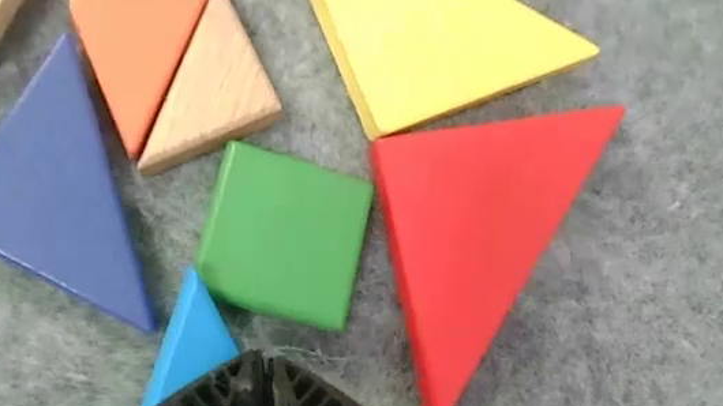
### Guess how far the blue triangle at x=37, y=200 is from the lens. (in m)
0.122

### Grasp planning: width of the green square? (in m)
0.034

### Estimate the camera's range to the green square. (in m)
0.134

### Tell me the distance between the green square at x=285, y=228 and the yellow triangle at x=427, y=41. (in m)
0.058

